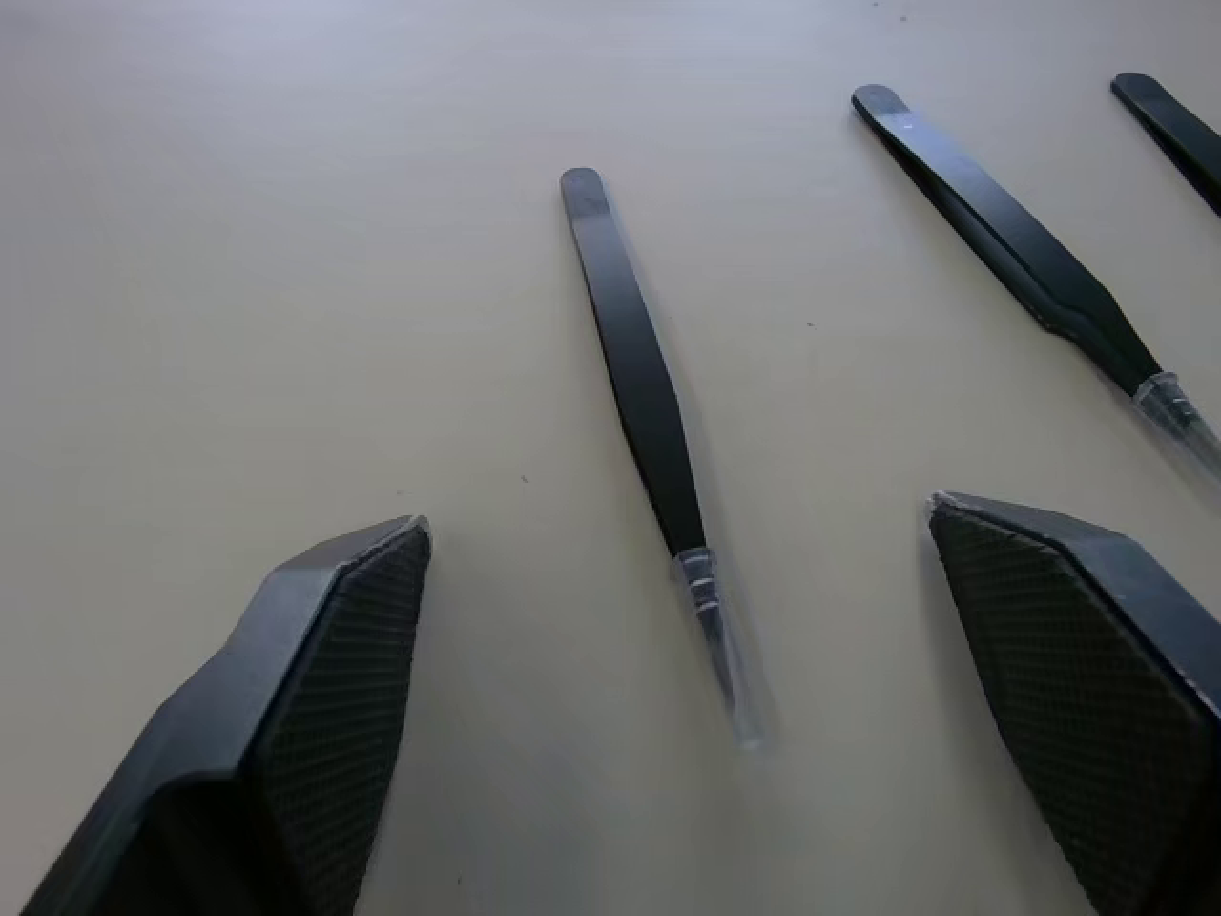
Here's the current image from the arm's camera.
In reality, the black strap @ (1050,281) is 1.2 cm wide.
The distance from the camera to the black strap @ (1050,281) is 12.6 cm.
